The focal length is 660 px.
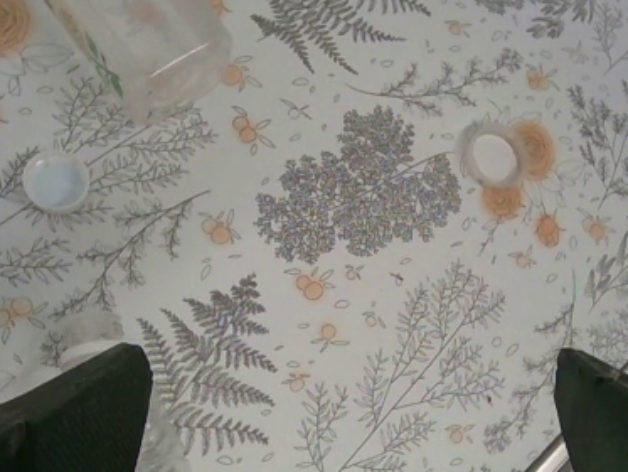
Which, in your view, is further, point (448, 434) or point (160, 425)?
point (448, 434)

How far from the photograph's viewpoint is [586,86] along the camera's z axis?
46.0 cm

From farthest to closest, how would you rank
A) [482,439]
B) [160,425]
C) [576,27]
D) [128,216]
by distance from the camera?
[576,27], [482,439], [128,216], [160,425]

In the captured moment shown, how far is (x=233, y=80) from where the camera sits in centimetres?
38.9

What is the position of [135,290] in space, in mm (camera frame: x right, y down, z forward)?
(-92, 29, 344)

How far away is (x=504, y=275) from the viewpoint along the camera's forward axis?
0.406m

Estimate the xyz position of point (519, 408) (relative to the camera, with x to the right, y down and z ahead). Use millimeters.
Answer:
(124, 104, 387)

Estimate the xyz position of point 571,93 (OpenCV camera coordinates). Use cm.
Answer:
(17.9, -9.9, 45.6)

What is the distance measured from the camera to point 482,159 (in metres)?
0.412

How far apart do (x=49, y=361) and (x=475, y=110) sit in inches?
11.59

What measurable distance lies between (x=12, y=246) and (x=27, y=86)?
3.39 inches

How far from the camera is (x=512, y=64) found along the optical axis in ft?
1.467

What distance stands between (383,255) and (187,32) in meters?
0.160

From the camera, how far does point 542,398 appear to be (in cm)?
39.2

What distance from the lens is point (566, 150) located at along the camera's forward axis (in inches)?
17.41

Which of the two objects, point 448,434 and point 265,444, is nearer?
point 265,444

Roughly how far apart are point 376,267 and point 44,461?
294mm

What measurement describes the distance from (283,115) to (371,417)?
7.10 inches

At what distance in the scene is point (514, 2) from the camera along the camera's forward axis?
0.461 m

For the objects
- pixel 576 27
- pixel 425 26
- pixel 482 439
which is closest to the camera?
pixel 482 439

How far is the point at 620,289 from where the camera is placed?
1.402 feet

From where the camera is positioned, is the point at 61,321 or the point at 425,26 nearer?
the point at 61,321

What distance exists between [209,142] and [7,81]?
10.7 centimetres
